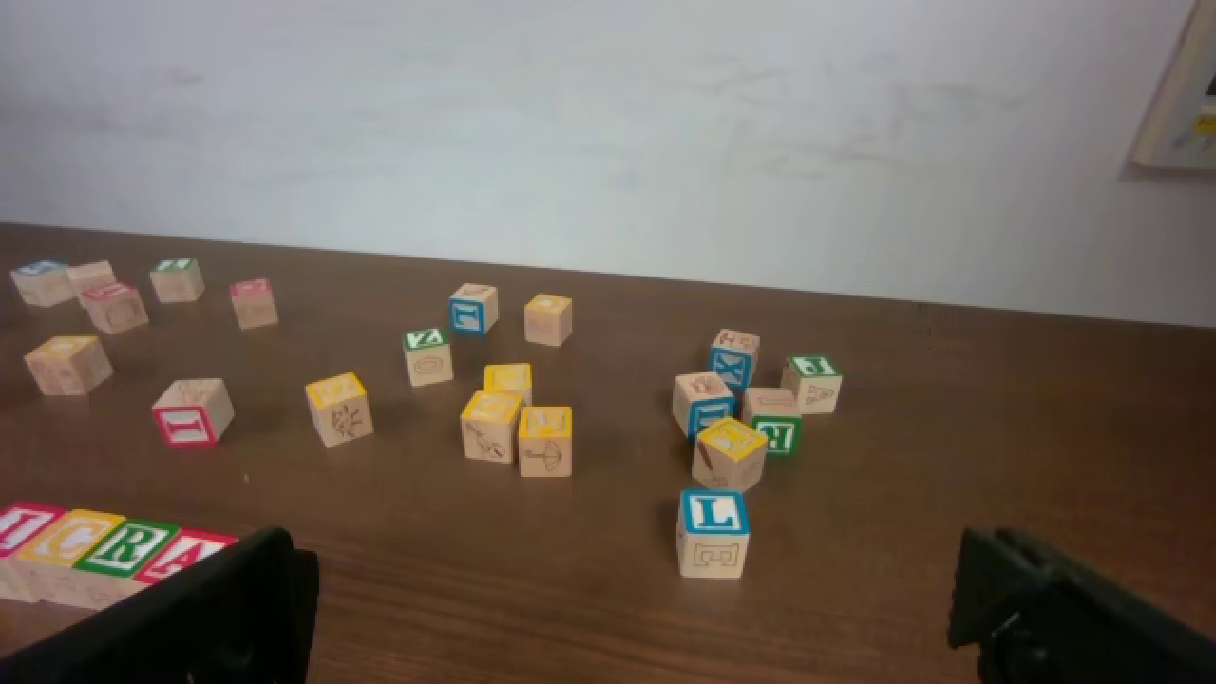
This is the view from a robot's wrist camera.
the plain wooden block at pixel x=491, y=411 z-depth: 0.372 meters
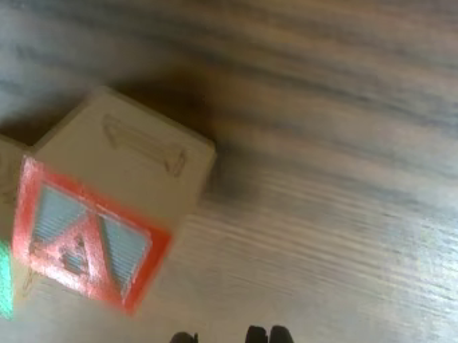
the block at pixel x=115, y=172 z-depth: 0.086 meters
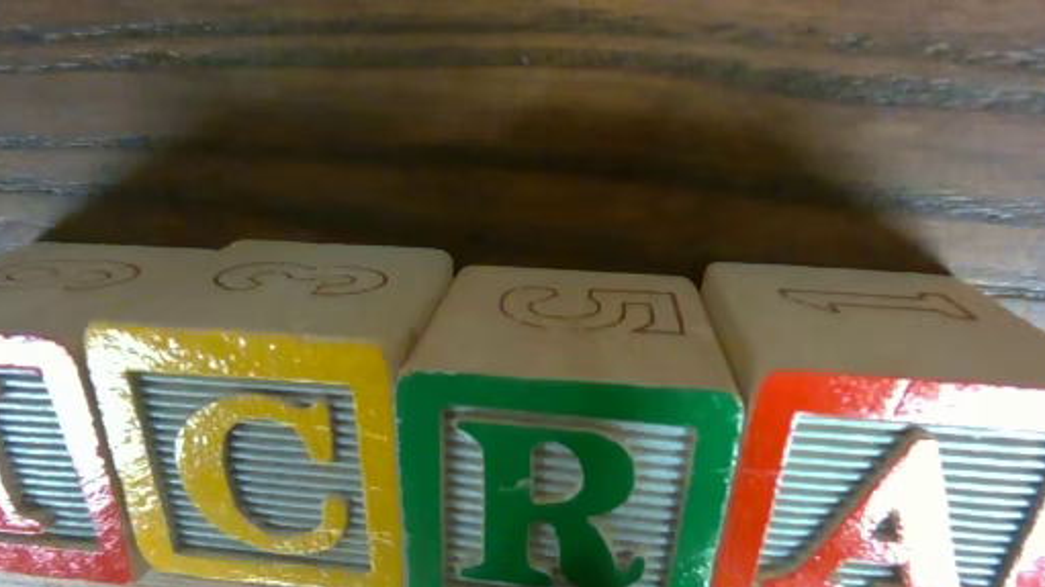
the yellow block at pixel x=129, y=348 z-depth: 0.059 meters
